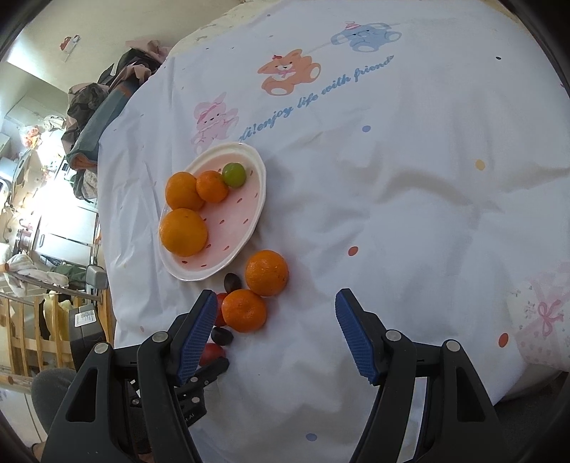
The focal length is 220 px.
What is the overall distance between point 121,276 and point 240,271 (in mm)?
265

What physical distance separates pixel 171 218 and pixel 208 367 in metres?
0.177

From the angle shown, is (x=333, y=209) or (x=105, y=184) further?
(x=105, y=184)

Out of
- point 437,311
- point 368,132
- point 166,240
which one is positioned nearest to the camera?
point 437,311

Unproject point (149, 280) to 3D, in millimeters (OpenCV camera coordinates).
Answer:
(-200, 69, 299)

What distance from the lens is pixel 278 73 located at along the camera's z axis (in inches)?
11.93

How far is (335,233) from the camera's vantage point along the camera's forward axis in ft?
0.649

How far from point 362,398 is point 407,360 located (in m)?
0.109

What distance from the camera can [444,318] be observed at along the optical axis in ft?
0.393

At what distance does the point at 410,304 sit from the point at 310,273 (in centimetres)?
9.3

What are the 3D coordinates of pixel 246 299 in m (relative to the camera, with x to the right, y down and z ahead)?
(-0.028, 0.059, 0.197)

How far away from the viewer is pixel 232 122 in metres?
0.327

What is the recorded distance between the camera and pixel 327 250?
19.6 cm

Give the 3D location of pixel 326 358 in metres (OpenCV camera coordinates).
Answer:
(0.041, 0.098, 0.154)

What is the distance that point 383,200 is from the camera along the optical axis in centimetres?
18.2

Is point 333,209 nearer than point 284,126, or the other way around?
point 333,209

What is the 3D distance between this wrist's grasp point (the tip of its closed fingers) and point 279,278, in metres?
0.064

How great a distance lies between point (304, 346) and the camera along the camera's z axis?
17.2cm

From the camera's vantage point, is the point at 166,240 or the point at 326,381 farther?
the point at 166,240

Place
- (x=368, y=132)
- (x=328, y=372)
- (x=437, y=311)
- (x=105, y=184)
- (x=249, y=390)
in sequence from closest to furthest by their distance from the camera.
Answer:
(x=437, y=311) → (x=328, y=372) → (x=249, y=390) → (x=368, y=132) → (x=105, y=184)

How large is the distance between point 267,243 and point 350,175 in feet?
0.363

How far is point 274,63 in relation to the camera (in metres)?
0.316

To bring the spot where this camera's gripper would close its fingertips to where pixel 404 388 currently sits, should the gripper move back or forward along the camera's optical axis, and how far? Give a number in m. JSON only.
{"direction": "back", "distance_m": 0.082}

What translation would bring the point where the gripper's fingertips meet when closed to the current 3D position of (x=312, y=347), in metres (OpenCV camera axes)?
(0.029, 0.057, 0.038)

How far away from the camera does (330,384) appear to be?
0.461 feet

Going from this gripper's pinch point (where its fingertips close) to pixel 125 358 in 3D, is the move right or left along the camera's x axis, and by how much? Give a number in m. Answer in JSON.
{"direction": "left", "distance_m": 0.063}

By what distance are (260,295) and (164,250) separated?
0.176 m
